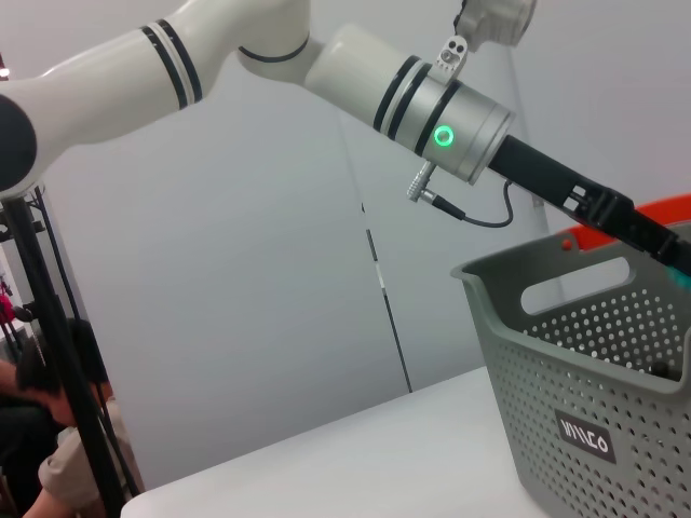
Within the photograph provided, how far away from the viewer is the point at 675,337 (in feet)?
1.998

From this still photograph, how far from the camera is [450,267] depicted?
953 mm

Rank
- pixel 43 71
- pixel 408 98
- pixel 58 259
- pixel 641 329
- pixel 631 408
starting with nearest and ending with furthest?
pixel 631 408 → pixel 408 98 → pixel 641 329 → pixel 43 71 → pixel 58 259

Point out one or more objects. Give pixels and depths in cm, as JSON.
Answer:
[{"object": "bin", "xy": [584, 356], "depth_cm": 37.8}]

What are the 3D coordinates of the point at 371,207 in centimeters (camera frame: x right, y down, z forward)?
(2.8, -7.6, 93.7)

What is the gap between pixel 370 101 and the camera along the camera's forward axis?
46.4 cm

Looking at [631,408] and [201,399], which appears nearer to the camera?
[631,408]

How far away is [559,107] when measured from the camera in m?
0.824

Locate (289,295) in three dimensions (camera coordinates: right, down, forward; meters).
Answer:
(-0.090, 0.050, 0.943)

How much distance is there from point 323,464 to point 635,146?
490 mm

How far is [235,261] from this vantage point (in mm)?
932

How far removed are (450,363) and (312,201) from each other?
31.5cm

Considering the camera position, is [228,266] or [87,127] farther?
[228,266]

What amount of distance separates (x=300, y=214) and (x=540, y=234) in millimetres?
342

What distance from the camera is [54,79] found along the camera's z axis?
0.404 metres

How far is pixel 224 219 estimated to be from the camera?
0.924 metres

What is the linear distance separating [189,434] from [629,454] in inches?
28.38

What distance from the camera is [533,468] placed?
0.505 metres
